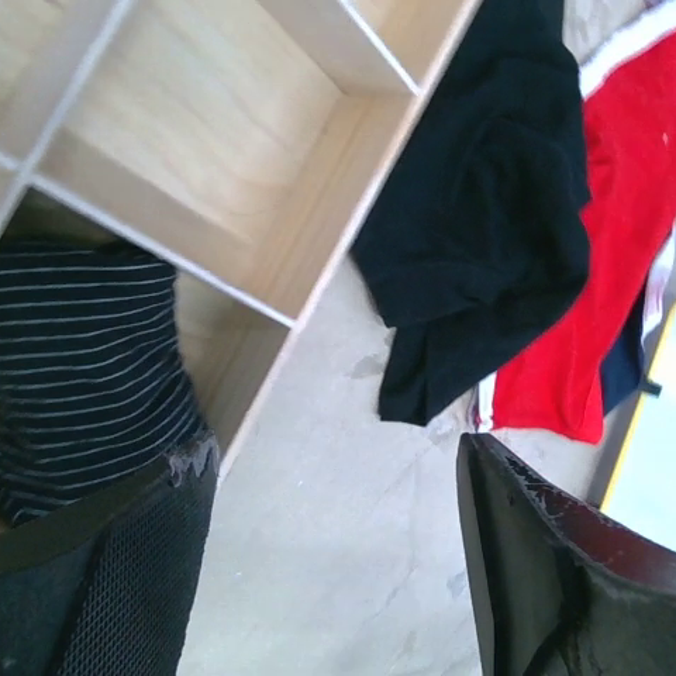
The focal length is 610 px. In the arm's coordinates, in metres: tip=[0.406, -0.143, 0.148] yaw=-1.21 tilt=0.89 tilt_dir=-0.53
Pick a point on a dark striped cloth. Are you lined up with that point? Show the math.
Dark striped cloth: at (64, 327)
Going straight down, the gripper lands at: (171, 350)
Error right in the image: about -0.034 m
Error up in the image: about 0.016 m
Image right, in the arm's axes = (cos(yaw), sin(yaw)) = (cos(-1.21), sin(-1.21)) = (0.353, -0.936)
Image up, in the arm's axes = (-sin(yaw), cos(yaw)) = (0.936, 0.353)
Move = error right * image right + error up * image up = -0.034 * (0.353, -0.936) + 0.016 * (0.936, 0.353) = (0.003, 0.037) m
Target = tip + move = (0.406, -0.143) + (0.003, 0.037) = (0.409, -0.106) m
Distance to move = sqrt(0.003^2 + 0.037^2) = 0.037 m
Lined up (within 0.02 m)? 0.037 >= 0.02, so no
